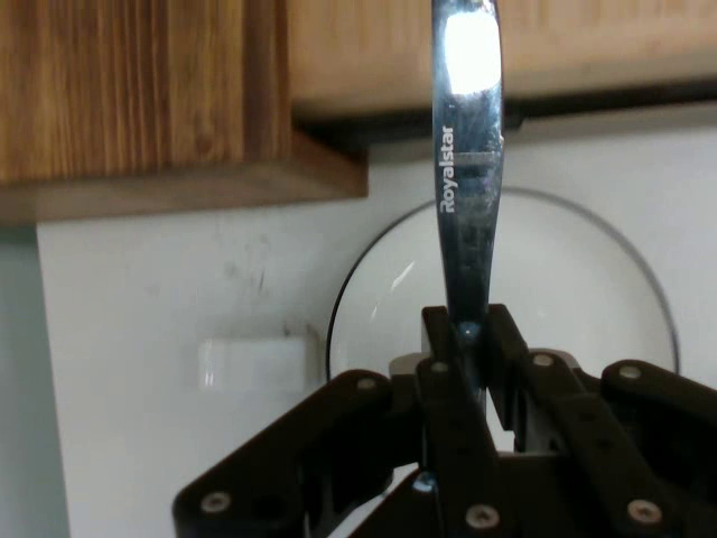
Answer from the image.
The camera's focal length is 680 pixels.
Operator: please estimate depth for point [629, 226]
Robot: It's roughly 37.3 cm from the lens.
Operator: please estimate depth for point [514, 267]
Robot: It's roughly 38.0 cm from the lens.
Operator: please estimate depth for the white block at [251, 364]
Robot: It's roughly 41.7 cm from the lens.
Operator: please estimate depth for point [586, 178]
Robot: It's roughly 37.9 cm from the lens.
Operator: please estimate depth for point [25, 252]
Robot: It's roughly 57.1 cm from the lens.
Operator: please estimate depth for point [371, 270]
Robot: It's roughly 38.3 cm from the lens.
